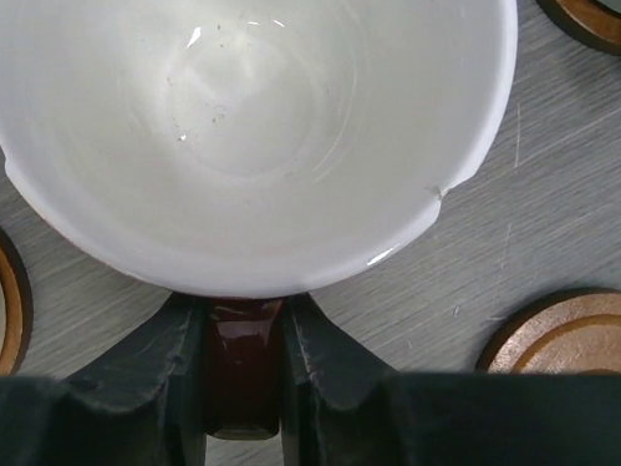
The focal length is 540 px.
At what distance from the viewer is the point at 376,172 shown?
0.13 metres

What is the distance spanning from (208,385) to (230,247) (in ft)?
0.10

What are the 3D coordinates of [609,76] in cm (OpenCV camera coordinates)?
(13.1, -6.9, 24.9)

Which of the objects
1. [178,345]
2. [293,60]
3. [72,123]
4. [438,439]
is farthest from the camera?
[293,60]

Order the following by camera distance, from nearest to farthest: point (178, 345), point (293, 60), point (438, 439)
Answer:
point (438, 439), point (178, 345), point (293, 60)

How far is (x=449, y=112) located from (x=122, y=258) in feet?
0.24

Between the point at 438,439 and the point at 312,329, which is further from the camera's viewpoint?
the point at 312,329

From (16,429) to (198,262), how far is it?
0.07 m

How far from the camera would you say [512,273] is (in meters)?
0.25

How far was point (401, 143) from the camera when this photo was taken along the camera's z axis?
12.6 centimetres

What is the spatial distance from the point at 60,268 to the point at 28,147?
0.490ft

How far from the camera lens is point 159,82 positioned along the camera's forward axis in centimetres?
15.6

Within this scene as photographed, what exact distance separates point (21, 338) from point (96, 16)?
0.16 metres

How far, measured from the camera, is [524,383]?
3.5cm

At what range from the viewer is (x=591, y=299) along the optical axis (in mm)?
242

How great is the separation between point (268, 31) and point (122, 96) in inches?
2.06

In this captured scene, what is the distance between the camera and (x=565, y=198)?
251 millimetres

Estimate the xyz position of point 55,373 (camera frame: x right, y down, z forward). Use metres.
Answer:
(-0.116, 0.064, 0.235)

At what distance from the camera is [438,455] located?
36 millimetres

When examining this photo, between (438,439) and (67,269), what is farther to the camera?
(67,269)

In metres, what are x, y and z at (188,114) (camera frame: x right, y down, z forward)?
(-0.039, -0.037, 0.166)

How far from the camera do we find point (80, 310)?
0.23 m

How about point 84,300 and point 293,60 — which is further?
point 84,300
